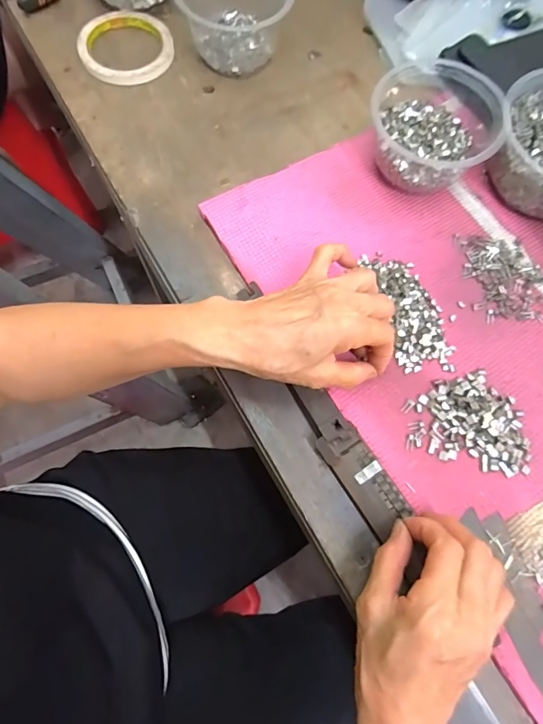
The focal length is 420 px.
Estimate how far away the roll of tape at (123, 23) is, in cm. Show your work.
Endpoints: (76, 48), (174, 48)
True size: about 10.7 cm
Size in pixels = 174 - 76 = 98 px
Depth = focal length * true size / size in pixels = 420 * 10.7 / 98 = 45.9 cm
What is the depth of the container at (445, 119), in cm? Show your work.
Endpoints: (437, 59), (437, 190)
True size: about 12.1 cm
Size in pixels = 190 - 59 = 131 px
Depth = focal length * true size / size in pixels = 420 * 12.1 / 131 = 38.8 cm
